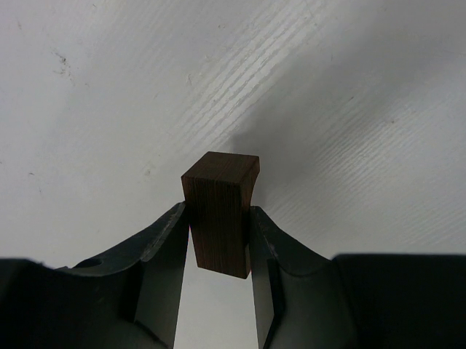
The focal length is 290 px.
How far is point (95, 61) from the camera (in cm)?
17.9
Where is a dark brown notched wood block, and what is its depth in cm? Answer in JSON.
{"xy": [219, 182], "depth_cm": 12.5}
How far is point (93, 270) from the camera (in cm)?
6.4
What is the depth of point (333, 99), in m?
0.159
